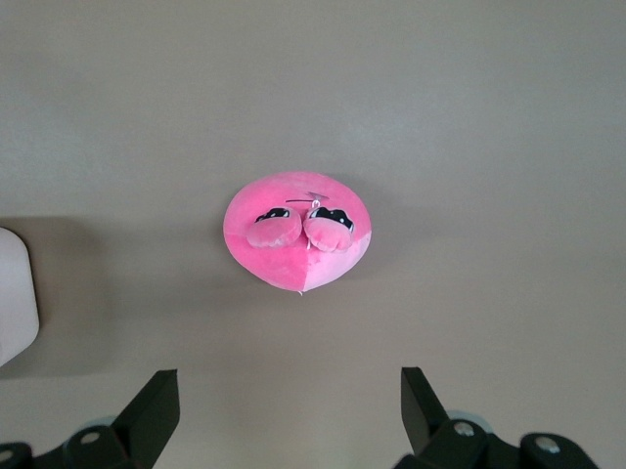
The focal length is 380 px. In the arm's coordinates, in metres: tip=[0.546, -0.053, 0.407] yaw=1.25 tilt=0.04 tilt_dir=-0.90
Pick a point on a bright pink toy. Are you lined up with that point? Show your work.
Bright pink toy: at (296, 227)
Where the gripper would land: (308, 254)
Offset right in the image: about -0.011 m
Offset up in the image: about 0.035 m
Image right, in the arm's axes = (cos(yaw), sin(yaw)) = (cos(1.25), sin(1.25)) = (0.315, 0.949)
Image up, in the arm's axes = (-sin(yaw), cos(yaw)) = (-0.949, 0.315)
Move = offset right * image right + offset up * image up = -0.011 * (0.315, 0.949) + 0.035 * (-0.949, 0.315) = (-0.037, 0.001) m
Target = tip + move = (0.546, -0.053) + (-0.037, 0.001) = (0.509, -0.052) m
Length of the move = sqrt((-0.037)^2 + 0.001^2) = 0.037 m
Lined up (within 0.02 m)? 0.037 >= 0.02, so no
